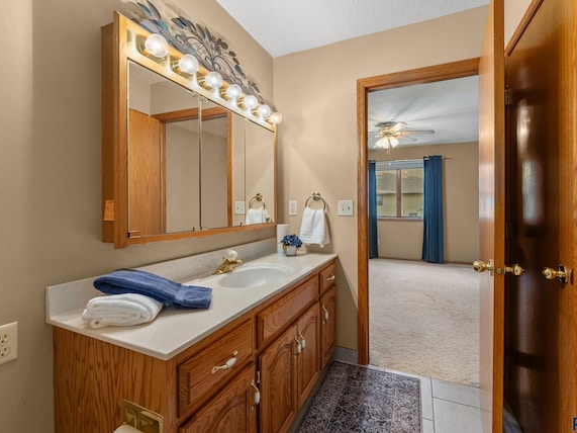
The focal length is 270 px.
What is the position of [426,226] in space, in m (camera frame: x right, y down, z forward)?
(2.81, 0.19, 5.45)

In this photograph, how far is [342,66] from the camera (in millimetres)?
2038

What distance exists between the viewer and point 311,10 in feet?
5.63

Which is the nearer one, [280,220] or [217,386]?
[217,386]

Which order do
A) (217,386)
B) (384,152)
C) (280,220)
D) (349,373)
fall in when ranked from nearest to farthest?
(217,386), (349,373), (280,220), (384,152)

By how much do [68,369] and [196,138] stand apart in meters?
1.12

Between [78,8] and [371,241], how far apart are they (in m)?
5.75

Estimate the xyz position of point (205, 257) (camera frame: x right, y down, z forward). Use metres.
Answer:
(-0.46, 0.23, 1.53)

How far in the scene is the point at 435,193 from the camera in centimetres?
534

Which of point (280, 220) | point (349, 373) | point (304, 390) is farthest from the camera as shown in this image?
point (280, 220)

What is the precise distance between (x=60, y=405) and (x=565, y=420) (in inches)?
68.6

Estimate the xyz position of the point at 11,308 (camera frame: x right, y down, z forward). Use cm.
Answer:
(-85, 28, 85)

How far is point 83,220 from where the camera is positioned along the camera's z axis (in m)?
1.03

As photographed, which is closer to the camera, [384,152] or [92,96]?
[92,96]

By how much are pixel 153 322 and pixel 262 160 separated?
1.42 meters

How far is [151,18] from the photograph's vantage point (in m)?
1.26

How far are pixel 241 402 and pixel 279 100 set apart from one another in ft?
6.82

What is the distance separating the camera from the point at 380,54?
1928 millimetres

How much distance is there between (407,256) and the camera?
577 centimetres

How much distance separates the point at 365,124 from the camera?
199 cm

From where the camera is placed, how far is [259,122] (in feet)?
6.49

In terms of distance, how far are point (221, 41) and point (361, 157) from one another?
46.7 inches

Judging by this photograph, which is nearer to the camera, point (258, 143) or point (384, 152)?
point (258, 143)
